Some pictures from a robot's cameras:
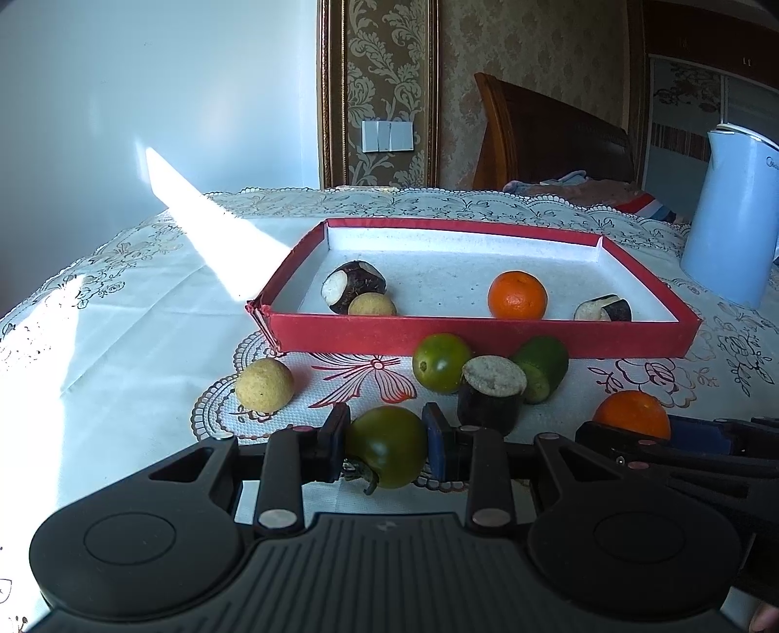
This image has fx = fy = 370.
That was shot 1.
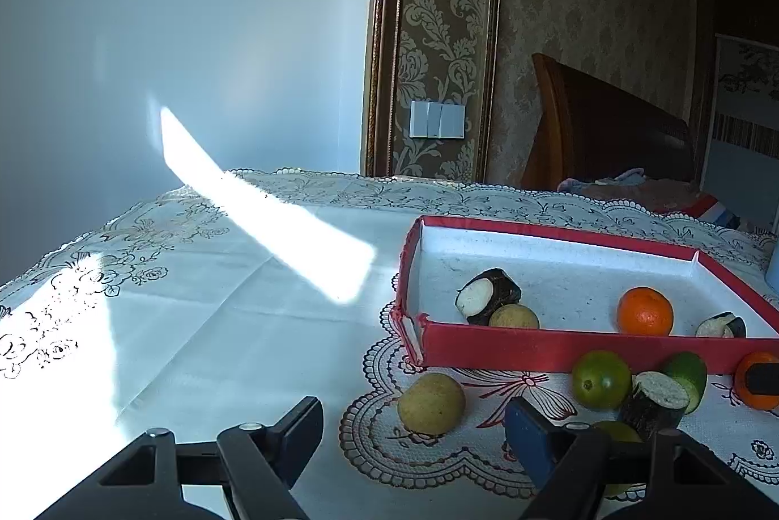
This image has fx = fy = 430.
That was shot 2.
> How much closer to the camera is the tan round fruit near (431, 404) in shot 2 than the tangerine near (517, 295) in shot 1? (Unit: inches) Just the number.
2.0
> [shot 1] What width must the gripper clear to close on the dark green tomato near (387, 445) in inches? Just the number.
1.2
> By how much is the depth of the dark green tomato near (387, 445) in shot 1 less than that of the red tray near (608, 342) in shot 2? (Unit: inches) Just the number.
3.9
